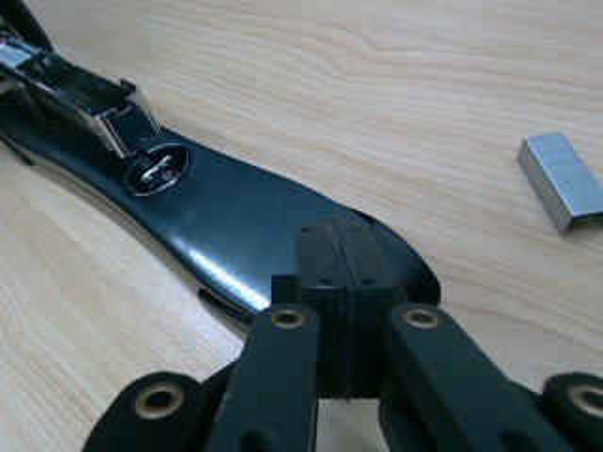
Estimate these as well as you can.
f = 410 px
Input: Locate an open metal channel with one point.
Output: x=65, y=89
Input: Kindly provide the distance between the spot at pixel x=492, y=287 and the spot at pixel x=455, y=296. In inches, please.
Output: 0.4 inches
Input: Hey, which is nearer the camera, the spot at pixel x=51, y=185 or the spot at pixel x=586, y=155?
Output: the spot at pixel x=586, y=155
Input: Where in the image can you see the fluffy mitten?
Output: I can't answer that: there isn't a fluffy mitten in the photo.
